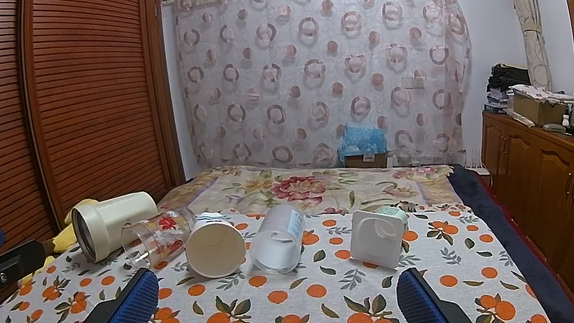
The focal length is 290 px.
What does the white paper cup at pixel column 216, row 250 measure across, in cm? 7.0
